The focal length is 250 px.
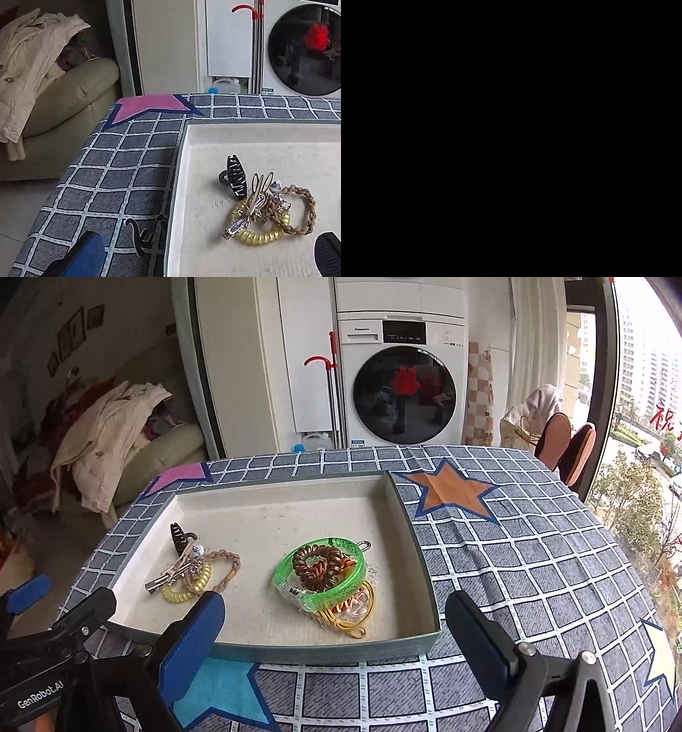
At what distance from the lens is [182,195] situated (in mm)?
238

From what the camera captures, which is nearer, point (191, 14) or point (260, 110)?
point (260, 110)

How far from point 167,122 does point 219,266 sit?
24.9cm

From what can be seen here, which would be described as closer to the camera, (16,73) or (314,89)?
(16,73)

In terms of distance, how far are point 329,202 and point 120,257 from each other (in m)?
0.21

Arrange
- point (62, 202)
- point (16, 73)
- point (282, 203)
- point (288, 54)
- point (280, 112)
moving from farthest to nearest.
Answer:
point (288, 54)
point (16, 73)
point (280, 112)
point (62, 202)
point (282, 203)

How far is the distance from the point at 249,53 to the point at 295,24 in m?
0.28

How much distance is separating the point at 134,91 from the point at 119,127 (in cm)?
77.9

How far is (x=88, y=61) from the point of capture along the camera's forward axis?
1.04 metres

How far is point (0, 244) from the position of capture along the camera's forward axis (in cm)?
87.1

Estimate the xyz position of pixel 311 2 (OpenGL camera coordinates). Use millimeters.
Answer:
(632, 672, -937)

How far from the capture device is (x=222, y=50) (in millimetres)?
1244

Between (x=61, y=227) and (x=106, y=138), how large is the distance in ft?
0.54

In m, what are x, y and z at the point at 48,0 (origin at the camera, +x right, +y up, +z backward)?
(-0.772, 0.847, -1.250)

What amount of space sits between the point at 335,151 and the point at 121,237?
0.28 metres

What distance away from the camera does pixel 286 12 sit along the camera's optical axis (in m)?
1.00

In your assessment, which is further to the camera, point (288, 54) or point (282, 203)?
point (288, 54)

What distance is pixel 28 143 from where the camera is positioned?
0.91 m

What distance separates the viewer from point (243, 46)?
119.6 cm

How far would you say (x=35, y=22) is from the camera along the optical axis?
1.00 metres

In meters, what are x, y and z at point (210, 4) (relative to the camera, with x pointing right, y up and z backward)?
(0.175, 0.673, -1.123)

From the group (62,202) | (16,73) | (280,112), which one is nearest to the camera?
(62,202)

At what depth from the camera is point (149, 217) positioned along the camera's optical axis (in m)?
0.23
